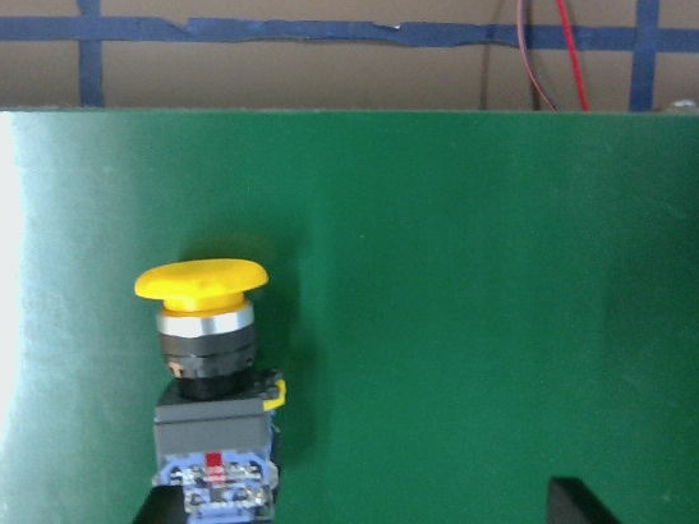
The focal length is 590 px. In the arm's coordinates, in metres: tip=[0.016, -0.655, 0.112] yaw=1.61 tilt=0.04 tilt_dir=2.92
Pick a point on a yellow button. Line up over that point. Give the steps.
Yellow button: pixel (206, 394)
Spot straight below the gripper: (351, 435)
Error right in the image ≈ -0.044 m
Error up in the image ≈ 0.023 m
Image right, in the arm's axes = (cos(yaw), sin(yaw)) = (cos(1.61), sin(1.61)) = (-0.039, 0.999)
Image up, in the arm's axes = (-sin(yaw), cos(yaw)) = (-0.999, -0.039)
Move = error right * image right + error up * image up = -0.044 * (-0.039, 0.999) + 0.023 * (-0.999, -0.039) = (-0.021, -0.045) m
Target = tip + move = (0.016, -0.655) + (-0.021, -0.045) = (-0.005, -0.700) m
Length of the move = sqrt((-0.021)^2 + (-0.045)^2) = 0.050 m
Lined up already (within 0.02 m)? 0.050 >= 0.02, so no
